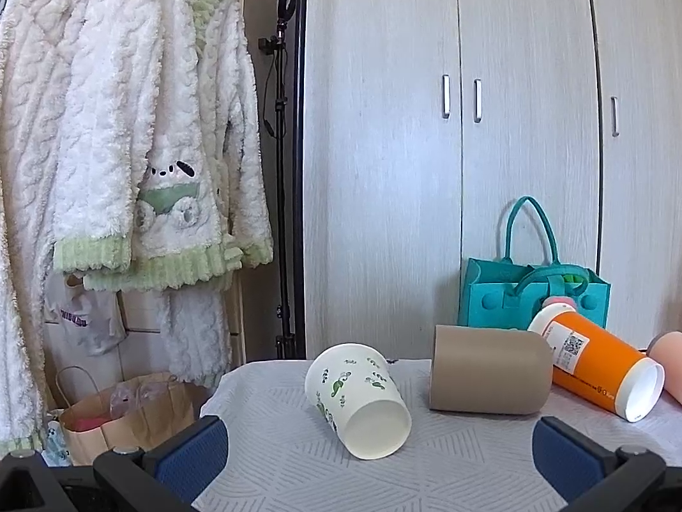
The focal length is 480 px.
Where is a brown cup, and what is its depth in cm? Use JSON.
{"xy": [484, 371], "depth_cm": 38.5}
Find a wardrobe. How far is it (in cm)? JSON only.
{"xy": [484, 59], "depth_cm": 94.5}
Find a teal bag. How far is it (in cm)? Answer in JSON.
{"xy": [502, 293], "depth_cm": 85.6}
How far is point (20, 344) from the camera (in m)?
0.651
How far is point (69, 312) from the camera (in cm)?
105.0
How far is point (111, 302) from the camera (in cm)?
109.4
